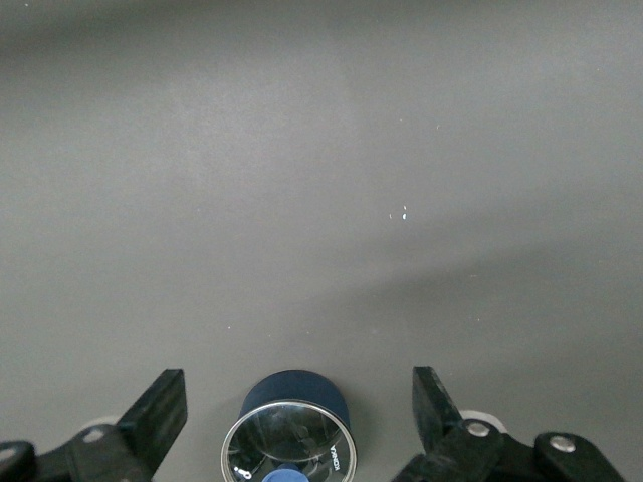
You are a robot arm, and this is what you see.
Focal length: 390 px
- What's the z-distance of pixel [481, 191] from the camera? I need it in cm. Use a full sentence.
- Pixel [481, 191] is at a depth of 50.8 cm.
- Give me the range from the camera to pixel [14, 133]. I need it in cm. Use a full sentence.
- Measured from the camera, pixel [14, 133] is 49.1 cm away.
- what is distance of pixel [248, 76] to the camera
I need it in cm. Use a full sentence.
- In this image, the depth of pixel [248, 76] is roughly 47.9 cm.
- Find the real distance, not the image one, between pixel [368, 102] and pixel [248, 76]. I need it in cm. Use a full sentence.
- Going straight from pixel [368, 102] to pixel [248, 76] covers 15.1 cm.
- Along the viewing direction, how far away is pixel [368, 102]? I need it in cm. Use a full sentence.
- The depth at pixel [368, 102] is 48.5 cm.
